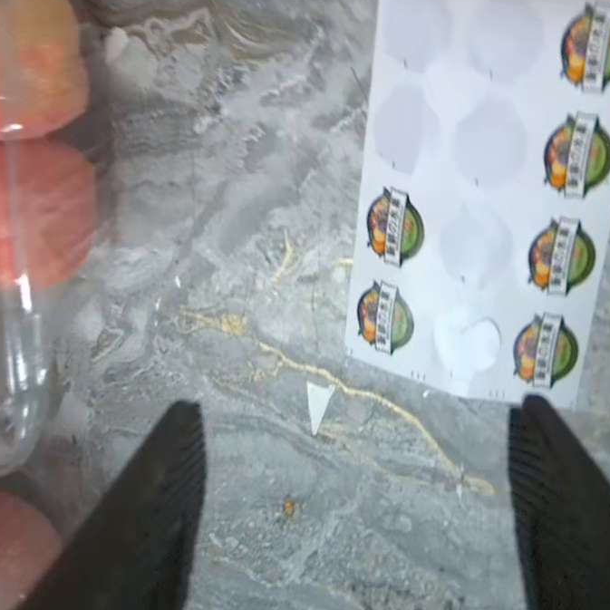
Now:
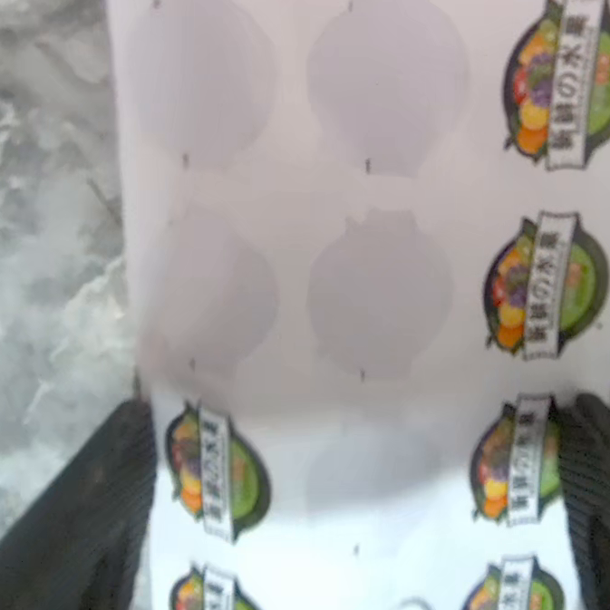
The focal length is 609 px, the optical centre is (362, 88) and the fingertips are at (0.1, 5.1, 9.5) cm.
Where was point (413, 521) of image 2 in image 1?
[494, 272]
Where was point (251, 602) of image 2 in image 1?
[404, 303]
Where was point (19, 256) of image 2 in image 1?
[312, 102]
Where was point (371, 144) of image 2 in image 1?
[494, 66]
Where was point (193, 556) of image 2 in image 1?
[375, 278]
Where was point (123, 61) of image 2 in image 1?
[382, 15]
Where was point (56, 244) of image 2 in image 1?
[331, 98]
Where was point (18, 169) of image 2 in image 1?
[319, 59]
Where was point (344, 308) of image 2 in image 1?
[472, 147]
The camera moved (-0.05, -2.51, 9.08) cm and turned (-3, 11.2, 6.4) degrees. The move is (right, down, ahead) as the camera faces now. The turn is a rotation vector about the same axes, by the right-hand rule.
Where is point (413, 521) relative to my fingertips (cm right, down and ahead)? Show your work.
In image 1: (494, 272)
Lens distortion: small
With the camera's turn undone = (494, 272) rotated by (3, -11.2, -6.4) degrees = (389, 225)
Disparity in y = 225 − 521 = -296 px
Pixels from centre = 225 − 88 = 137 px
Depth = (focal length × move down − pixels from centre × move ahead) ÷ disparity = (609 × (-2.51) − 137 × 9.08) ÷ (-296) = (-1528.59 − 1243.96) ÷ (-296) = -2772.55 ÷ (-296) = 9.4 cm
Right of the camera ≈ 0.8 cm
Down from the camera ≈ 6.2 cm
From the fingertips = (right, down, depth) − fingertips = (0.8, 6.2, 9.4) − (0.1, 5.1, 9.5) = (0.7, 1.1, -0.1) cm
Between the fingers? yes
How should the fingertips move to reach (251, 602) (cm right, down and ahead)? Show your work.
In image 1: (404, 303)
Lens distortion: small
With the camera's turn undone = (404, 303) rotated by (3, -11.2, -6.4) degrees = (307, 269)
Disparity in y = 269 − 602 = -333 px
Pixels from centre = 269 − 88 = 181 px
Depth = (focal length × move down − pixels from centre × move ahead) ÷ disparity = (609 × (-2.51) − 181 × 9.08) ÷ (-333) = (-1528.59 − 1643.48) ÷ (-333) = -3172.07 ÷ (-333) = 9.5 cm
Right of the camera ≈ -1.7 cm
Down from the camera ≈ 7.5 cm
From the fingertips = (right, down, depth) − fingertips = (-1.7, 7.5, 9.5) − (0.1, 5.1, 9.5) = (-1.8, 2.4, 0.0) cm
Between the fingers? no
